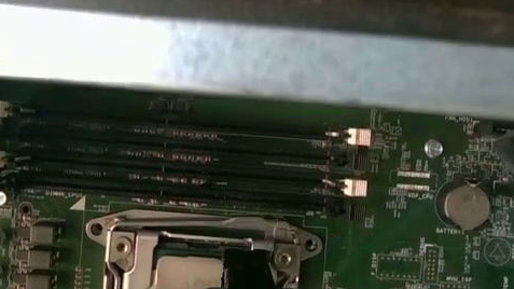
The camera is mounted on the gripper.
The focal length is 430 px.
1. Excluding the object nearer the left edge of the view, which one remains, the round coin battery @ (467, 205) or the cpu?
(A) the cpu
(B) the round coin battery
B
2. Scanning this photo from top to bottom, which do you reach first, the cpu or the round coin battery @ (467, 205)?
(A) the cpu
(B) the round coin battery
B
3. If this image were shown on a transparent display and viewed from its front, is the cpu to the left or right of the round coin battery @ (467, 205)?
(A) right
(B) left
B
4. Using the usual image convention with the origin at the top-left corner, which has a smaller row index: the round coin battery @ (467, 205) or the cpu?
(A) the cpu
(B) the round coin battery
B
